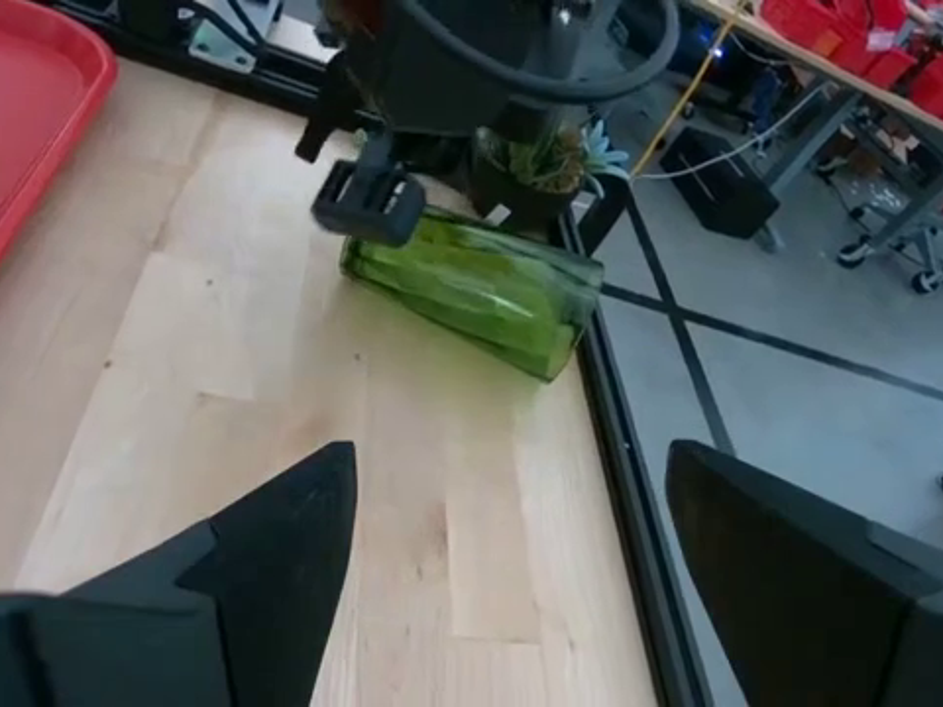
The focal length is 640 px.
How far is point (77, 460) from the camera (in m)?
0.29
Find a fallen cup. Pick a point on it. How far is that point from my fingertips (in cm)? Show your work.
Where the fingertips would meet: at (509, 465), depth ≈ 10.9 cm
Fallen cup: at (470, 291), depth ≈ 41.7 cm
Forward = object depth − fingertip depth = 41.7 − 10.9 = 30.8 cm
Right of the fingertips ≈ 0.4 cm
Down from the fingertips ≈ -6.1 cm
Total distance = √(forward² + right² + down²) = √(30.8² + 0.4² + (-6.1)²) = 31.4 cm
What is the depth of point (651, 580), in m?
0.35
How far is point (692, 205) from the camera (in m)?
2.82
